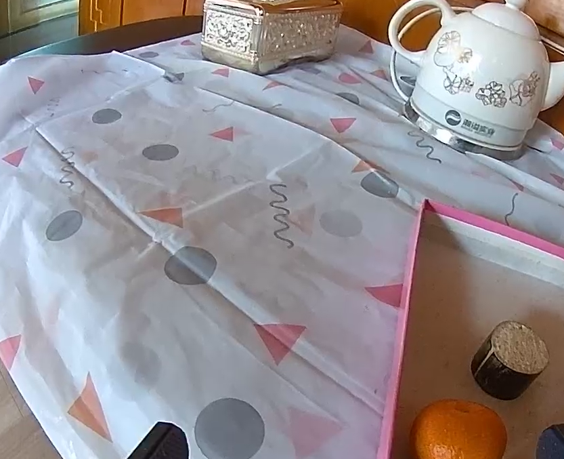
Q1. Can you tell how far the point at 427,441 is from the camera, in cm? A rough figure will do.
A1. 13 centimetres

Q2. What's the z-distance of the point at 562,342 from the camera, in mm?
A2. 215 millimetres

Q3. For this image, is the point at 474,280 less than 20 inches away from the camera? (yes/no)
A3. Yes

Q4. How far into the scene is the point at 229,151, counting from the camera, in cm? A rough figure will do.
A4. 35 centimetres

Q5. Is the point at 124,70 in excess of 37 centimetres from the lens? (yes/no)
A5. Yes

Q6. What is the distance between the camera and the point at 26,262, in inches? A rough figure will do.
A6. 9 inches

